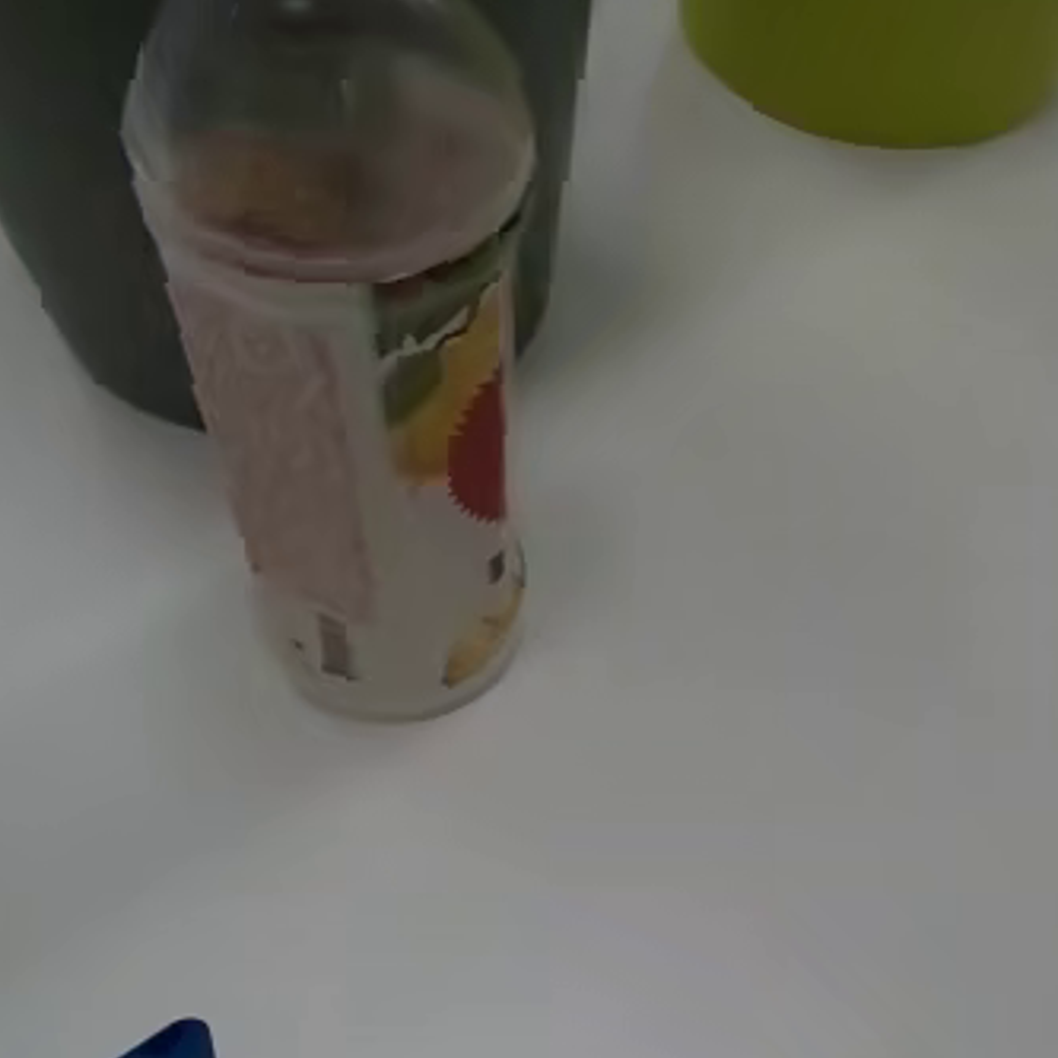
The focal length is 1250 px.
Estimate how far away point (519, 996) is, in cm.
29.0
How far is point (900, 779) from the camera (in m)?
0.329
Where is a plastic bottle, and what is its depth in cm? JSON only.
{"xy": [341, 249], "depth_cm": 20.1}
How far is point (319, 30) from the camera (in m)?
0.184
